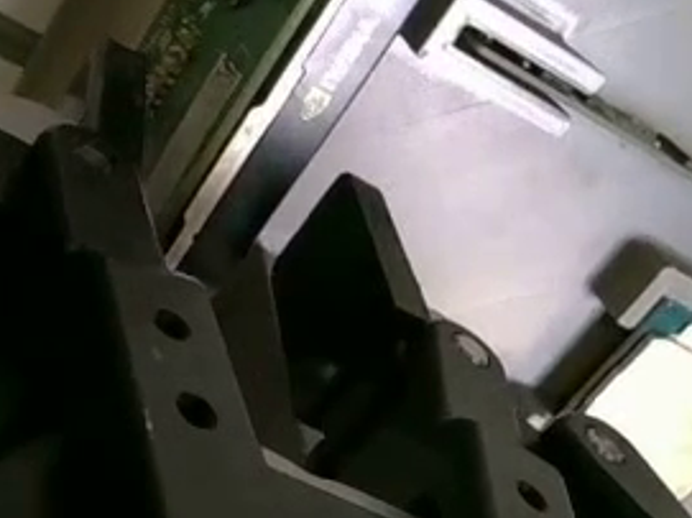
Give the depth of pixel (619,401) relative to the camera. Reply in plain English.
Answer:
Close to 254 mm.
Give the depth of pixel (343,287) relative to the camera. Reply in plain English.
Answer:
Close to 146 mm.
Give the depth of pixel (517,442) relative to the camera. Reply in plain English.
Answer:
Close to 109 mm.
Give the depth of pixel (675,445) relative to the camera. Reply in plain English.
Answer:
Close to 264 mm.
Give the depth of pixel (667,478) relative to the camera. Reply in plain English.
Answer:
Close to 269 mm.
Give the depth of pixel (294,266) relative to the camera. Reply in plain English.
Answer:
Close to 156 mm.
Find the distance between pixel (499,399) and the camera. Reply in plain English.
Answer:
It's about 121 mm away.
